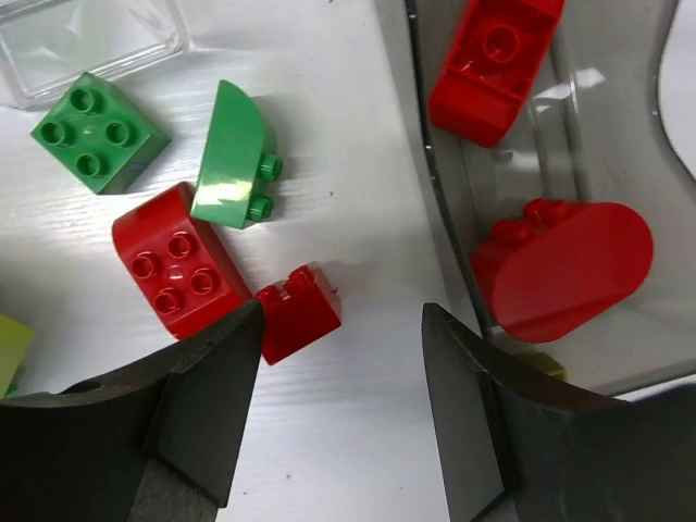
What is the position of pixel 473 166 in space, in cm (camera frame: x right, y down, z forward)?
(4.9, -3.8, 17.9)

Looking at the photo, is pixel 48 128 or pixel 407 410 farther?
pixel 407 410

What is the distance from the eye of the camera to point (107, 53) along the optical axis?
0.547ft

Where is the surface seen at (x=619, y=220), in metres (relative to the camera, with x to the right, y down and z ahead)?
(0.093, -0.013, 0.150)

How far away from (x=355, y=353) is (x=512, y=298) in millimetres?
75

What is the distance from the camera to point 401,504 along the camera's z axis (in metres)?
0.205

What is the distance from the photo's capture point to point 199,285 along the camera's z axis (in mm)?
164

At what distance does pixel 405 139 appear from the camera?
6.97 inches

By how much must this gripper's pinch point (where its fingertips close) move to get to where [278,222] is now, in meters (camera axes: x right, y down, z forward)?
(-0.027, -0.034, 0.031)

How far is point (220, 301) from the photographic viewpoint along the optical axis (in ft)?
0.542

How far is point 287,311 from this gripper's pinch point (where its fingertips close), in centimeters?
2.1

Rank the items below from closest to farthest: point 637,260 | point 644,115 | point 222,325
point 222,325 < point 637,260 < point 644,115

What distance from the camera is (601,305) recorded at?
154mm

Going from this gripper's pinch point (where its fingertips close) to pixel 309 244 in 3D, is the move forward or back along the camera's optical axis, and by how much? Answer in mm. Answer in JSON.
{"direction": "forward", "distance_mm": 33}

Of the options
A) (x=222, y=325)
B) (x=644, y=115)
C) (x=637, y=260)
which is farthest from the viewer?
(x=644, y=115)

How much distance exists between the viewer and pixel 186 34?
0.167 meters

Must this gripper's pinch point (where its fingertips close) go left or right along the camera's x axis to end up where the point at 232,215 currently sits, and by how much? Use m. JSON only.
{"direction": "left", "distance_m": 0.038}

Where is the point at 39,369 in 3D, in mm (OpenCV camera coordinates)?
(-140, 49, 186)

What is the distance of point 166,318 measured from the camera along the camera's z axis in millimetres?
164

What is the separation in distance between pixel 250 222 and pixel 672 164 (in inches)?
7.10

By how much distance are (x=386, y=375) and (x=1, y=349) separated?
147 mm

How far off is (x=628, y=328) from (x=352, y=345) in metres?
0.127

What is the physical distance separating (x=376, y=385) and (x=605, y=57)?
0.170 meters

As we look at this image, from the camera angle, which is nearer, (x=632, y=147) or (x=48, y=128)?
(x=48, y=128)

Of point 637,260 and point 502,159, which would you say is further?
point 502,159

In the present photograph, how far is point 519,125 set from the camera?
17.7 cm

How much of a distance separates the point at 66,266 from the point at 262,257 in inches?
3.28
